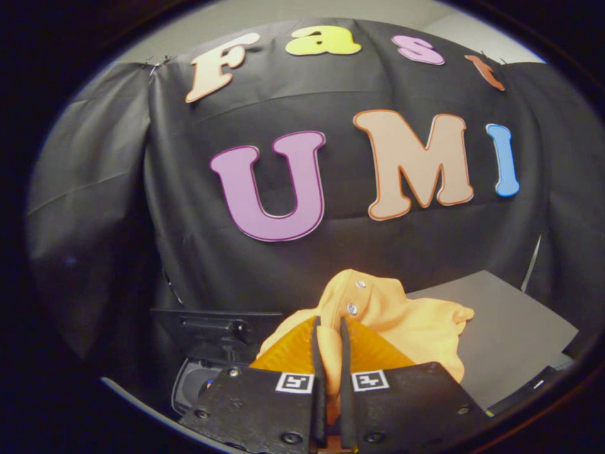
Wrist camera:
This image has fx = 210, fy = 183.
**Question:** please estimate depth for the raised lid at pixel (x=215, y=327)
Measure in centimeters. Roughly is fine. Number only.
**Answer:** 34

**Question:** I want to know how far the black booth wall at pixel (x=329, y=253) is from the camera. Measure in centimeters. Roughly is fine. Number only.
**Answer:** 54

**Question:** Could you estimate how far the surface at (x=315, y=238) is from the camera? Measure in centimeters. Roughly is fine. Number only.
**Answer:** 54

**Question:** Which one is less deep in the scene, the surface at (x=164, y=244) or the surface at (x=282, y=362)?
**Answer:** surface at (x=282, y=362)

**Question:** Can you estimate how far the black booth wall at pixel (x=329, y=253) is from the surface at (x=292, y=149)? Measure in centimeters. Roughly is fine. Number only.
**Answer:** 32

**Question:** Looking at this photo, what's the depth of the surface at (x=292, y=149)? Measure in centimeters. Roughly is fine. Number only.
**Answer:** 46

